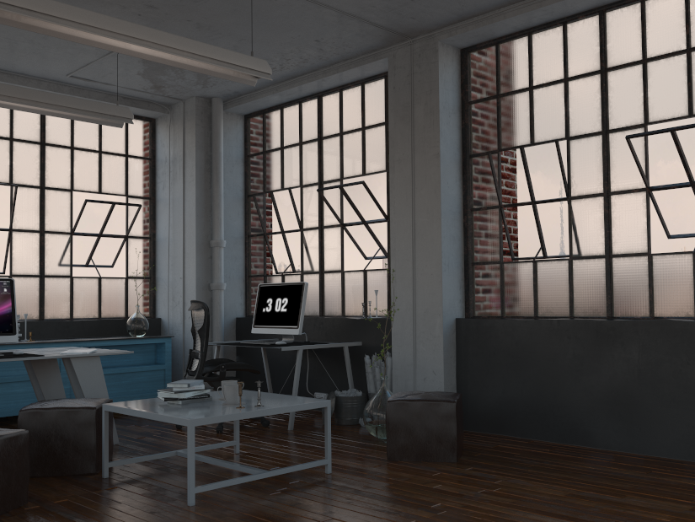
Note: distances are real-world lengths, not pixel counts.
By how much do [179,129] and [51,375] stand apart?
10.6ft

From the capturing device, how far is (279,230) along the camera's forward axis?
8.02 m

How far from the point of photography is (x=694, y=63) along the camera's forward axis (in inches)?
194

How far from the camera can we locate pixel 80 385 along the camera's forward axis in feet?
18.2

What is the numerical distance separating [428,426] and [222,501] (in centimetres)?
148

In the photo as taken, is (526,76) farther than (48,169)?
No

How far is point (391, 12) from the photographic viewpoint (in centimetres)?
574

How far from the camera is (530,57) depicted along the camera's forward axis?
5829 millimetres

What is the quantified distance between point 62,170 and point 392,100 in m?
3.67

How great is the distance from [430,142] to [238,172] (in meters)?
2.95

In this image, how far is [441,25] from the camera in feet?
19.8

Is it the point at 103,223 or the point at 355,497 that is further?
the point at 103,223

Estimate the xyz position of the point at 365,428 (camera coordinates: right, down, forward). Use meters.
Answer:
(0.15, 1.39, 6.15)

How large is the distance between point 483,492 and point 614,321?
175cm

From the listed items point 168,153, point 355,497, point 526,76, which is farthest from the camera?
point 168,153

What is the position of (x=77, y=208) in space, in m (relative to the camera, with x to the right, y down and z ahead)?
(-12.99, -2.51, 36.49)

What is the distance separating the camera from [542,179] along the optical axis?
5656mm

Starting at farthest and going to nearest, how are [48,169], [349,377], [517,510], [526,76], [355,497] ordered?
[48,169], [349,377], [526,76], [355,497], [517,510]

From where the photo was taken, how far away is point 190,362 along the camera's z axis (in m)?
6.58

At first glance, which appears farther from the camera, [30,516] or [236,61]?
[236,61]

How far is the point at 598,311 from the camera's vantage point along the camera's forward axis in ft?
17.6

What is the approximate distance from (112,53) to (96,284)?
259 cm

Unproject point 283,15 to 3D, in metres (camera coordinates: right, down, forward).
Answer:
(-0.49, -1.89, 5.82)
